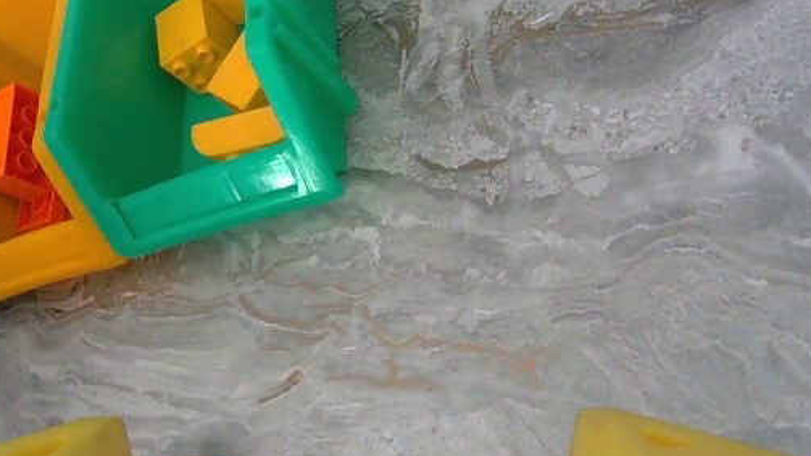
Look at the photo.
The orange-yellow bin at (4,34) remains still. In the picture, must the green bin at (121,115) travel down or up to get to it?
Answer:
up
Quick one: left or right to back the gripper off from the green bin at (121,115)?
Answer:
right
quick check: gripper to the left of the orange-yellow bin at (4,34)? Return a boolean.
Answer:
false
Does a forward move of 8 inches take the gripper's fingertips past the orange-yellow bin at (4,34)? Return a boolean.
Answer:
false
